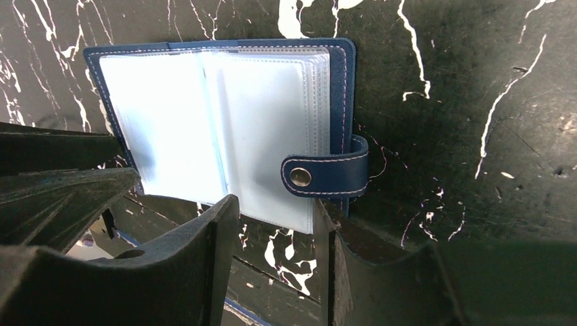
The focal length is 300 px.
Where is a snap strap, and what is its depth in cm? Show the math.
Pixel: (326, 175)
Endpoints: (287, 188), (367, 161)
Size in the image = √((367 − 287)² + (188 − 161)²) = 84 px
True size ≈ 3.7 cm
Distance from the camera = focal length × true size ÷ size in the image = 300 × 3.7 ÷ 84 = 13.2 cm
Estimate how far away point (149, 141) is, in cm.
18.7
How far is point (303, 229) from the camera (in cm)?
17.1
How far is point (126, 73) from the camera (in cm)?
16.7
